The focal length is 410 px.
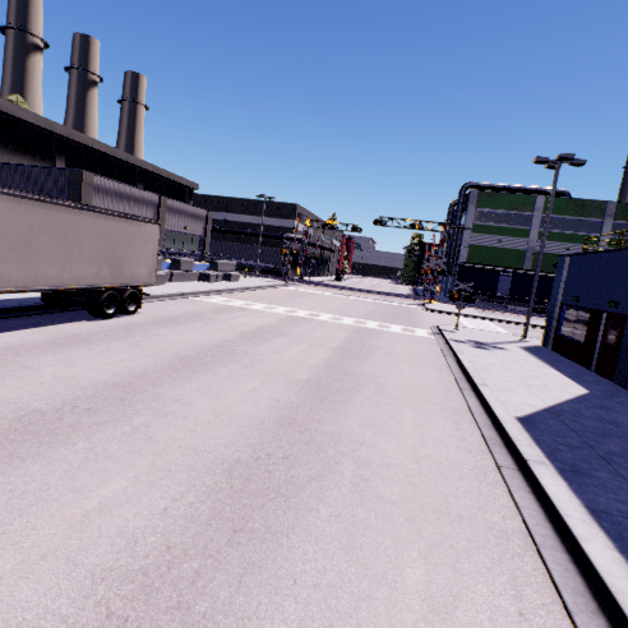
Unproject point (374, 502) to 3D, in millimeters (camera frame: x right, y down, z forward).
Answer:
(831, 2601, 5708)

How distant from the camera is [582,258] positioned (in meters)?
19.6

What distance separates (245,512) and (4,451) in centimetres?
357

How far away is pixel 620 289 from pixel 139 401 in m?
17.2

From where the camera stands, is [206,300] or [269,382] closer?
[269,382]

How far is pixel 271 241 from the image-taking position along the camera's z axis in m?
60.9

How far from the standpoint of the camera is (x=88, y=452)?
5921 millimetres

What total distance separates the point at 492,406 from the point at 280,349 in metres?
7.06

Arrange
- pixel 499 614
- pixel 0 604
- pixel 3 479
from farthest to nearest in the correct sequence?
pixel 3 479
pixel 499 614
pixel 0 604

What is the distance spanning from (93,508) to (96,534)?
1.54 ft

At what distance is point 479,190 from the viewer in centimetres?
5406

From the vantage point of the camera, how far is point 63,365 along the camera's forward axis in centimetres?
948

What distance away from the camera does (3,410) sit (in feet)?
22.5

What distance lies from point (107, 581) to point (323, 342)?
13.0m

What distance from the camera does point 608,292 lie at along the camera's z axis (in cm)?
1671

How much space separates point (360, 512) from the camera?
5.43m

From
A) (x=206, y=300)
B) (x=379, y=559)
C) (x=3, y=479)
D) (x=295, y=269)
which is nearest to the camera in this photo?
(x=379, y=559)

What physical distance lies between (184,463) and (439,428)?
5.43 m

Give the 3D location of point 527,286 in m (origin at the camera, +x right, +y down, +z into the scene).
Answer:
(25.42, -3.31, 49.25)

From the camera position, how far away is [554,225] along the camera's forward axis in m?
52.7

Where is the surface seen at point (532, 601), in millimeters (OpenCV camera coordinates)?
(2257, 2972, 4316)

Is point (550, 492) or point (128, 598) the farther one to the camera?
point (550, 492)

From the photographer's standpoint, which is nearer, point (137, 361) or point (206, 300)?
point (137, 361)
